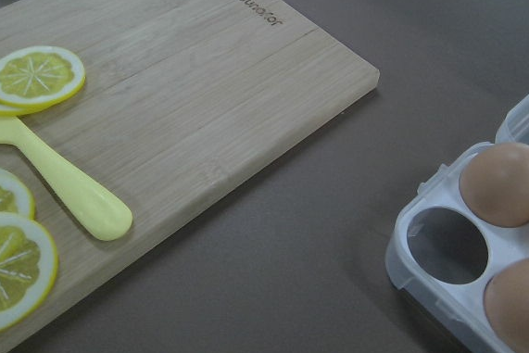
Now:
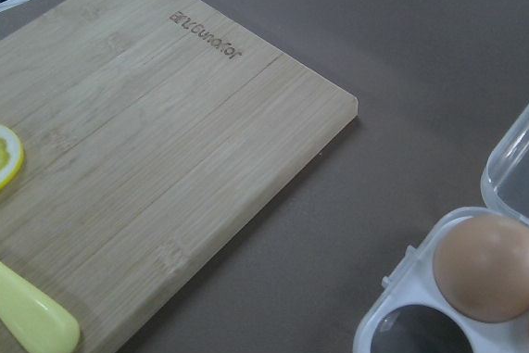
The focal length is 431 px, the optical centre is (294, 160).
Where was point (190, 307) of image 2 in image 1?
[223, 218]
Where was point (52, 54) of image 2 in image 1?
[112, 0]
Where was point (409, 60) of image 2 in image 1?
[424, 50]
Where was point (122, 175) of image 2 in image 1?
[173, 104]
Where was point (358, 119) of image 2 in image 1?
[377, 90]
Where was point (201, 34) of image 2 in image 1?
[247, 3]
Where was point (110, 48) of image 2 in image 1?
[166, 3]
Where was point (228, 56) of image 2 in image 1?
[270, 23]
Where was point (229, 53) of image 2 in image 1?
[271, 21]
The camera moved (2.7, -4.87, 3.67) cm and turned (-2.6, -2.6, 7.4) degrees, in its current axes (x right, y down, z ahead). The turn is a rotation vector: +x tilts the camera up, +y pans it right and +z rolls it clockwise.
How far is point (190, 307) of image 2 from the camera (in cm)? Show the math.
In image 1: (223, 218)
Lens distortion: small
With the camera's turn undone = (223, 218) rotated by (2.6, 2.6, -7.4) degrees = (250, 205)
Shift in y = 205 − 307 = -102 px
Pixels from centre = 205 − 160 = 45 px
Depth = (focal length × move down − pixels from centre × move ahead) / shift = (431 × (-4.87) − 45 × 3.67) / (-102) = (-2098.97 − 165.15) / (-102) = -2264.12 / (-102) = 22.2 cm
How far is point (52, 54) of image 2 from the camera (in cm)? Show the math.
In image 1: (112, 0)
Lens distortion: small
With the camera's turn undone = (112, 0) rotated by (2.6, 2.6, -7.4) degrees = (112, 4)
Shift in x = 112 − 52 = 60 px
Pixels from centre = 112 − 294 = -182 px
Depth = (focal length × move right − pixels from centre × move ahead) / shift = (431 × 2.7 − (-182) × 3.67) / 60 = (1163.7 − (-667.94)) / 60 = 1831.64 / 60 = 30.5 cm
